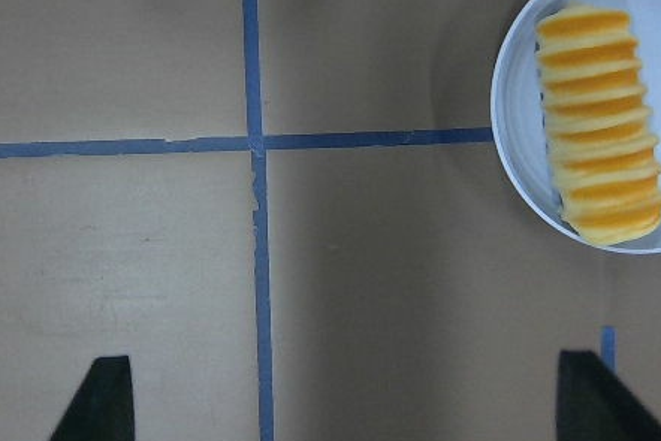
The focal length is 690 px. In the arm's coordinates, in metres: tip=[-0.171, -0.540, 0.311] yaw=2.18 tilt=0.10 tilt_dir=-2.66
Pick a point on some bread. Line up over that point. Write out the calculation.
Bread: pixel (606, 169)
Where the gripper would land: (303, 195)
Offset right in the image ≈ 0.186 m
Offset up in the image ≈ 0.018 m
Image right, in the arm's axes = (cos(yaw), sin(yaw)) = (cos(2.18), sin(2.18)) = (-0.572, 0.820)
Image up, in the arm's axes = (-sin(yaw), cos(yaw)) = (-0.820, -0.572)
Move = offset right × image right + offset up × image up = 0.186 × (-0.572, 0.820) + 0.018 × (-0.820, -0.572) = (-0.121, 0.142) m
Target = tip + move = (-0.171, -0.540) + (-0.121, 0.142) = (-0.292, -0.398) m
Length of the move = √((-0.121)² + 0.142²) = 0.187 m
Lined up already (within 0.02 m)? 0.187 ≥ 0.02, so no
